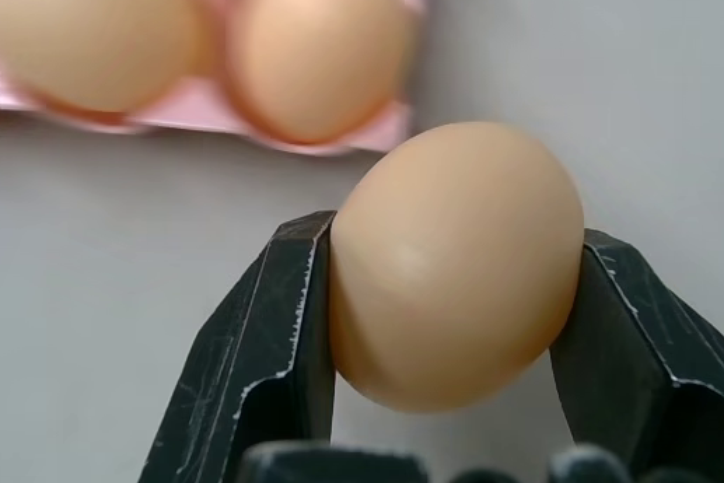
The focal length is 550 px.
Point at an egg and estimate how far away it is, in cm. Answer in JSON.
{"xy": [454, 263], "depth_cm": 7.2}
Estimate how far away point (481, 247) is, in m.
0.073
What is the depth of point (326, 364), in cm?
7.5
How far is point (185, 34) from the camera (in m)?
0.124
